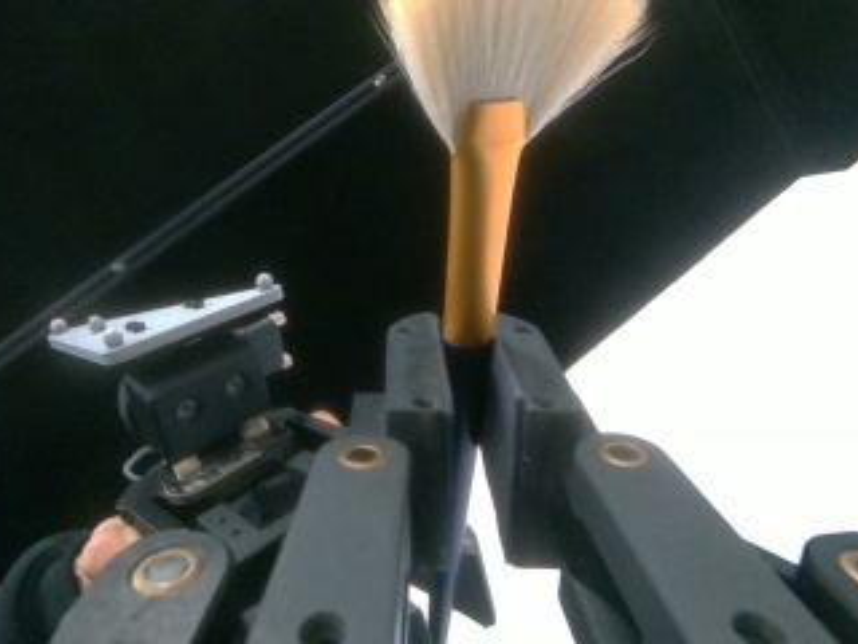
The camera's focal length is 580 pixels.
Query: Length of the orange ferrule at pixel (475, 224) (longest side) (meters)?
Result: Approx. 0.039 m
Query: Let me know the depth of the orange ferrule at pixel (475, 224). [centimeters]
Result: Approx. 8.5 cm
